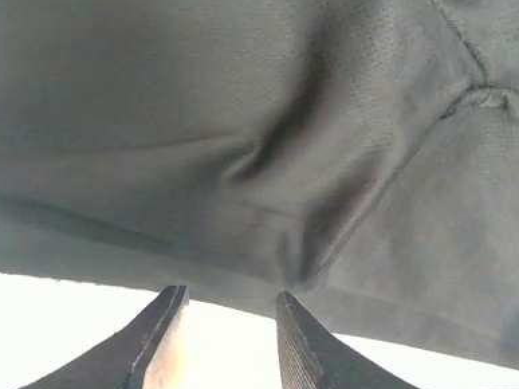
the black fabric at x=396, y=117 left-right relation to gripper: right
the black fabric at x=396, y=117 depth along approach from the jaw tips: 4.3 centimeters
